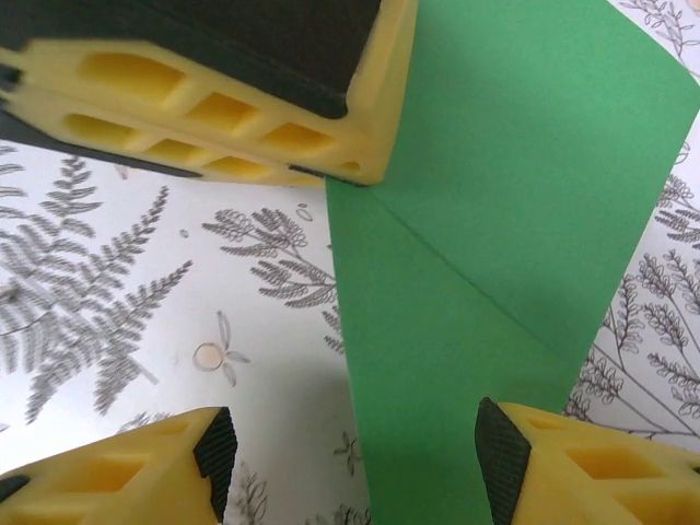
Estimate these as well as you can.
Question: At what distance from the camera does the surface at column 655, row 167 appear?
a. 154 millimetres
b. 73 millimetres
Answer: a. 154 millimetres

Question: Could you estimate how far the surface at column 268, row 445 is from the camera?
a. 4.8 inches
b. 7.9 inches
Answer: a. 4.8 inches

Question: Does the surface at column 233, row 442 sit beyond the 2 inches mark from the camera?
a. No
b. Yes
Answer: b. Yes

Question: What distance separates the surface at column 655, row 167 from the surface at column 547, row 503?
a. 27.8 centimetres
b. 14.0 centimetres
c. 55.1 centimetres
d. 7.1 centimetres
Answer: b. 14.0 centimetres

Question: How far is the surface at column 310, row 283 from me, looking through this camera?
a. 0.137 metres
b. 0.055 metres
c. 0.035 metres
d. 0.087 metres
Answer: a. 0.137 metres

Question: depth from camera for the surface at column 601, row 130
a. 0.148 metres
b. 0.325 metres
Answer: a. 0.148 metres

